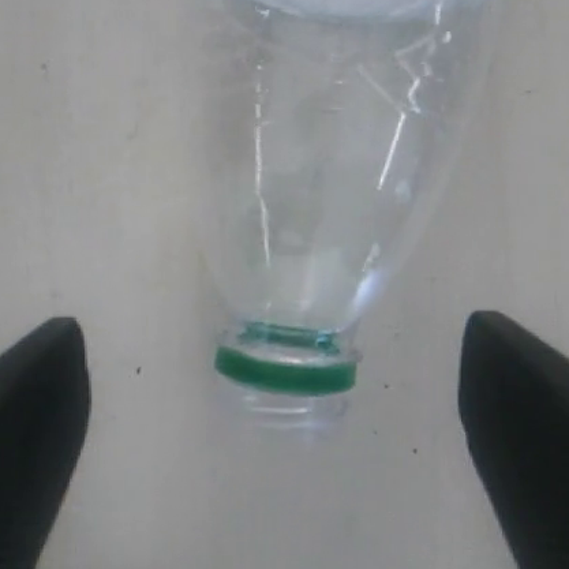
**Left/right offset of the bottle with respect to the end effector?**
right 1.7 centimetres

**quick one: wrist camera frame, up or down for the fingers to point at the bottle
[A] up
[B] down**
A

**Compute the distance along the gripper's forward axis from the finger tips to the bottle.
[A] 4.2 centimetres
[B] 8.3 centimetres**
B

